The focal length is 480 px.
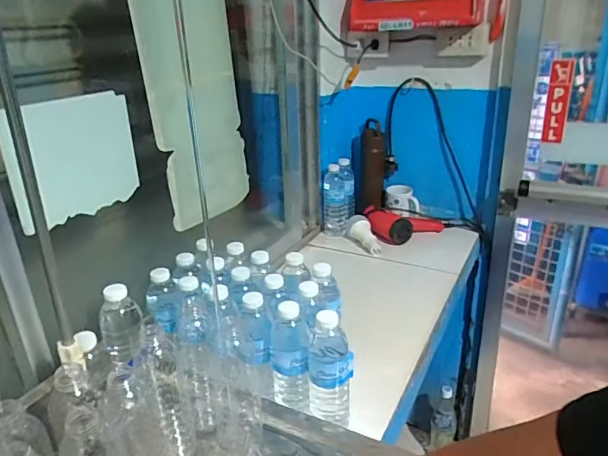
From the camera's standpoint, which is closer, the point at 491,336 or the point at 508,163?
the point at 508,163

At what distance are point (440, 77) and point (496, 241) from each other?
0.478 m

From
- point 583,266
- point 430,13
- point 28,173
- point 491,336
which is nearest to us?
point 28,173

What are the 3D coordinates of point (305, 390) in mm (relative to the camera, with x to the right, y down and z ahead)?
(3, 245, 719)

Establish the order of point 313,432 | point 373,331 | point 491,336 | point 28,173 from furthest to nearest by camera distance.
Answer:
point 491,336
point 373,331
point 313,432
point 28,173

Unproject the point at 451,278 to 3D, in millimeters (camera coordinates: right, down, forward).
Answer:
(364, 126, 1178)

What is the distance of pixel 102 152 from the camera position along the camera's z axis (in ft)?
2.358

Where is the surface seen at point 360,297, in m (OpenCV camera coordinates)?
(0.142, 0.176, 1.198)

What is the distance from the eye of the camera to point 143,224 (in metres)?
0.986

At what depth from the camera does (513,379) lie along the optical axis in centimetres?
207.4

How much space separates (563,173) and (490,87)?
815mm

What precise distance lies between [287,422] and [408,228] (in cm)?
72.4

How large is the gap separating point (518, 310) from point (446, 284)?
4.120ft

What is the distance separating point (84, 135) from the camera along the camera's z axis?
0.685 m

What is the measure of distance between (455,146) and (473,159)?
0.065 meters

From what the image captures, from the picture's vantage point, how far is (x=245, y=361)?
0.723 meters

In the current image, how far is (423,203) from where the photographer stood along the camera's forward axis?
145.3 centimetres

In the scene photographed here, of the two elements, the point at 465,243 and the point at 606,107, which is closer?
the point at 465,243

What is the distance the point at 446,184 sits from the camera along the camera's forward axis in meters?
1.418

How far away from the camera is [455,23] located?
1091mm

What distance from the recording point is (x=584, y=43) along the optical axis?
6.085 ft

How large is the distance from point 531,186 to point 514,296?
1175 mm

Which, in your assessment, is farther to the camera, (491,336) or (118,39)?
(491,336)
